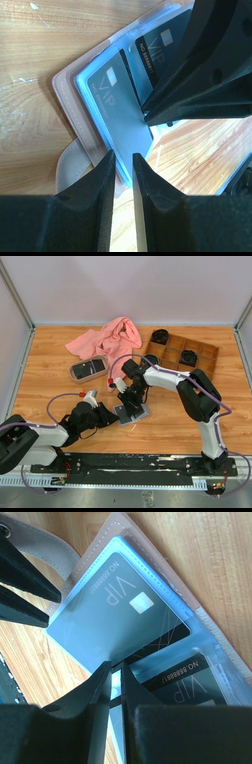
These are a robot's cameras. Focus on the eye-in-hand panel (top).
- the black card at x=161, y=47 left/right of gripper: Right
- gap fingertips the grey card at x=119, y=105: 1.4 inches
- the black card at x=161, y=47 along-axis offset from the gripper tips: 3.2 inches
